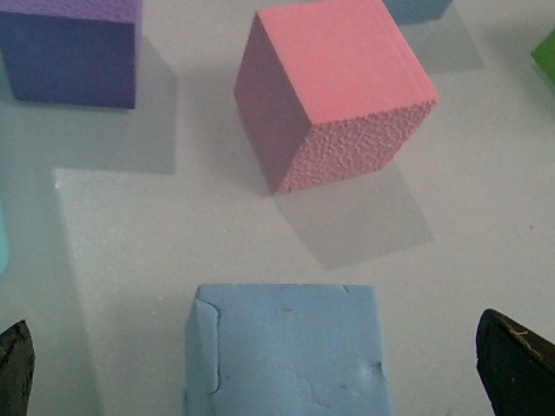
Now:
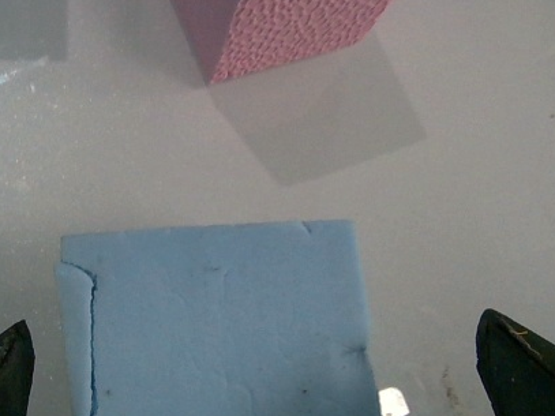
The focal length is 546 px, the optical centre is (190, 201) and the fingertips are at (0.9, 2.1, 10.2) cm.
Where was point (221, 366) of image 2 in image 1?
[293, 367]
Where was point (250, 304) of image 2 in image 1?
[310, 332]
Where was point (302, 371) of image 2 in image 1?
[341, 374]
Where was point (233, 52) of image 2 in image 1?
[294, 175]
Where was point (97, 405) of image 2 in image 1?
[221, 384]
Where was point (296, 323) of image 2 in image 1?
[338, 346]
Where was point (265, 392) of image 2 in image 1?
[319, 385]
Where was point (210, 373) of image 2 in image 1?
[286, 371]
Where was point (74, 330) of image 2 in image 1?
[207, 339]
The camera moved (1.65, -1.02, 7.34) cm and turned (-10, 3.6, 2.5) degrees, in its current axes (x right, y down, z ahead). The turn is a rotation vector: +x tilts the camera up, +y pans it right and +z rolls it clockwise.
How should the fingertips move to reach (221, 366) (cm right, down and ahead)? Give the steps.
In image 1: (293, 367)
Lens distortion: small
With the camera's turn undone = (293, 367) rotated by (10, -3.6, -2.5) degrees = (260, 262)
Parallax in y = 262 - 366 = -104 px
Pixels from centre = 262 - 201 = 61 px
Depth = (focal length * move down - pixels from centre * move ahead) / parallax = (546 * (-1.02) - 61 * 7.34) / (-104) = (-556.92 - 447.74) / (-104) = -1004.66 / (-104) = 9.7 cm
Right of the camera = (x - centre x) * depth / focal length = (221 - 190) * 9.7 / 546 = 0.6 cm
Down from the camera = (y - centre y) * depth / focal length = (366 - 201) * 9.7 / 546 = 2.9 cm
Offset = (right, down, depth) - fingertips = (0.6, 2.9, 9.7) - (0.9, 2.1, 10.2) = (-0.3, 0.8, -0.5) cm
Would closing now pinch that exact spot? yes
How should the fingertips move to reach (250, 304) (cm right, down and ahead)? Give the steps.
In image 1: (310, 332)
Lens distortion: small
With the camera's turn undone = (310, 332) rotated by (10, -3.6, -2.5) degrees = (275, 229)
Parallax in y = 229 - 304 = -75 px
Pixels from centre = 229 - 201 = 28 px
Depth = (focal length * move down - pixels from centre * move ahead) / parallax = (546 * (-1.02) - 28 * 7.34) / (-75) = (-556.92 - 205.52) / (-75) = -762.44 / (-75) = 10.2 cm
Right of the camera = (x - centre x) * depth / focal length = (250 - 190) * 10.2 / 546 = 1.1 cm
Down from the camera = (y - centre y) * depth / focal length = (304 - 201) * 10.2 / 546 = 1.9 cm
Offset = (right, down, depth) - fingertips = (1.1, 1.9, 10.2) - (0.9, 2.1, 10.2) = (0.2, -0.2, 0.0) cm
Would closing now pinch that exact spot? yes
